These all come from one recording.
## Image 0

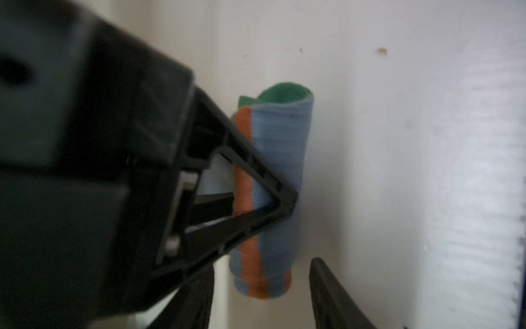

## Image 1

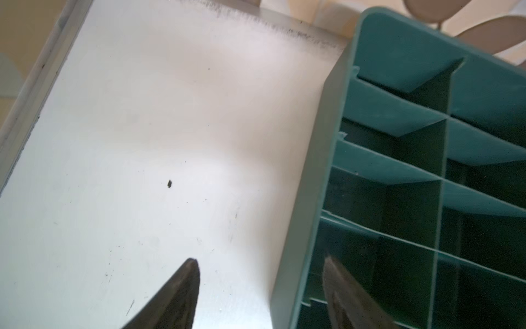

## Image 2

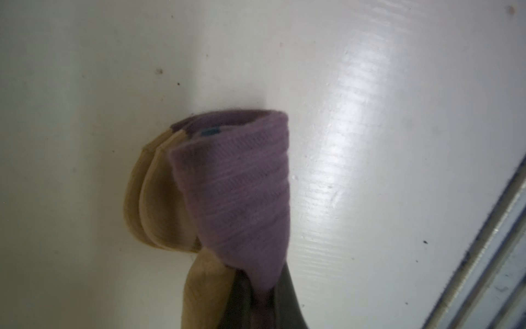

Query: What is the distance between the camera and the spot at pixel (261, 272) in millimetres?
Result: 71mm
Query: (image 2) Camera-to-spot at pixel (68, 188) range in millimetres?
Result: 119mm
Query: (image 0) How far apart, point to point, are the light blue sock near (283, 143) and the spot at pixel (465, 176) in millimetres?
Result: 78mm
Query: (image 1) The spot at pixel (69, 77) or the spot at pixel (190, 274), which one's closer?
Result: the spot at pixel (190, 274)
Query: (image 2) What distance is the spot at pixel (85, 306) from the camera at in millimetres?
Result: 144mm
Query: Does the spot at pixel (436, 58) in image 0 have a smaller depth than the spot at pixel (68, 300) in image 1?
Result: yes
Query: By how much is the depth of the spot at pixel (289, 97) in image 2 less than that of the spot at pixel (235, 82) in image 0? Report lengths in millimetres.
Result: 41mm
